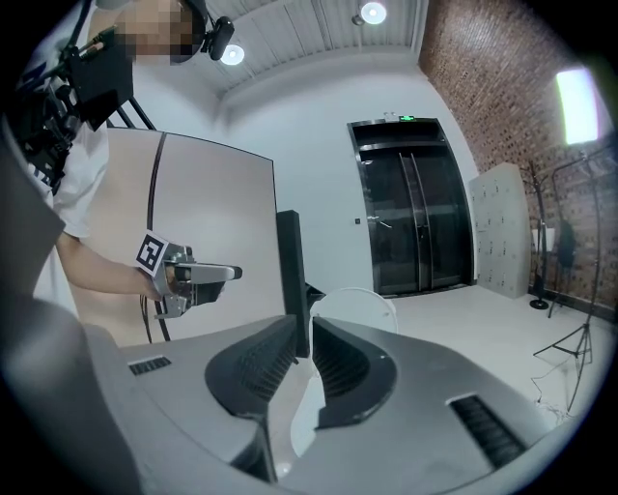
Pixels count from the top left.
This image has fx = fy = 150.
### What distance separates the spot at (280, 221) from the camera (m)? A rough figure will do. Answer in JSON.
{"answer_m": 1.19}

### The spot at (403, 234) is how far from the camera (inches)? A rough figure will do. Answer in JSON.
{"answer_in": 86}

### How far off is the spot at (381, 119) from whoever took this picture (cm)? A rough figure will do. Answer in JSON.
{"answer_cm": 201}

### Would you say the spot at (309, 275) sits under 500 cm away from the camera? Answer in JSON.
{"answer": true}

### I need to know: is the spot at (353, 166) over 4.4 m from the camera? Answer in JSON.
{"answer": false}

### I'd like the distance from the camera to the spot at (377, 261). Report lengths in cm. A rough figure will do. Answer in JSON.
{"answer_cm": 225}

